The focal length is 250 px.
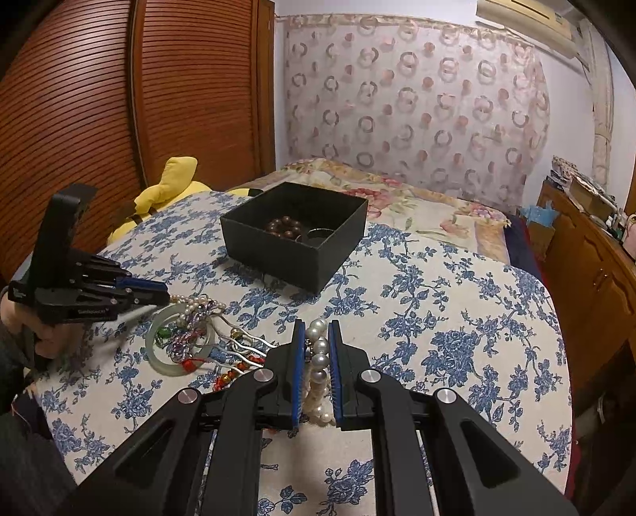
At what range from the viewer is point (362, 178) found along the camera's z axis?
1.354 metres

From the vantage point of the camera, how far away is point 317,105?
188.4cm

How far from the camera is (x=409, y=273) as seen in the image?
0.880 feet

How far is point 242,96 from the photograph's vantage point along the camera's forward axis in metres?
1.045

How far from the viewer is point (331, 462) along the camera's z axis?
118mm

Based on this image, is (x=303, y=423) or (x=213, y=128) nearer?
(x=303, y=423)

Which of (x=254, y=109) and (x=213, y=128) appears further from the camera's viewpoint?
(x=254, y=109)

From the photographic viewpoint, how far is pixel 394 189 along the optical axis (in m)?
1.245

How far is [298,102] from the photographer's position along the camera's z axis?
1929 mm

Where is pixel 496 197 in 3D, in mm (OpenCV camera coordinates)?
(1472, -519, 1593)

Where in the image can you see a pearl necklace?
(318,365)

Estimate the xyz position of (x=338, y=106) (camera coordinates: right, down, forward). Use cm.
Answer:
(17.5, -131.2, 182.0)

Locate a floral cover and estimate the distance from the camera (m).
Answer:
(417, 197), 1.177 m

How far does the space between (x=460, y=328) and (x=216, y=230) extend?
0.345 m

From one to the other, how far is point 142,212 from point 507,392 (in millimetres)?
820

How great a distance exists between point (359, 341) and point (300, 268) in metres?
0.085

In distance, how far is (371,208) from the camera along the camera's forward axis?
105.3 cm

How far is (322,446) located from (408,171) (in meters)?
2.106

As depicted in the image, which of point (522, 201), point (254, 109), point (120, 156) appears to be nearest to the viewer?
point (120, 156)
